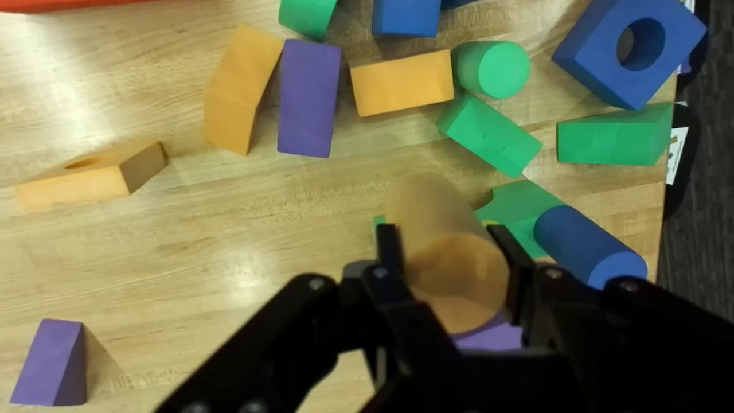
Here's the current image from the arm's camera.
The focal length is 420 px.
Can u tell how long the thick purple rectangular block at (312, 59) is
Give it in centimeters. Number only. 7.3
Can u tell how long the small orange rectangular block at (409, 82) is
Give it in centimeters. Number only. 7.4
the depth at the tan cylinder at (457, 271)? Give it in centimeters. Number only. 13.4
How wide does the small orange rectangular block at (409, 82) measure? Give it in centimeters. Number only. 3.6
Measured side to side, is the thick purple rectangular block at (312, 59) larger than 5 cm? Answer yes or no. No.
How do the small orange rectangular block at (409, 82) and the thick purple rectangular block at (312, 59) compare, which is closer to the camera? thick purple rectangular block
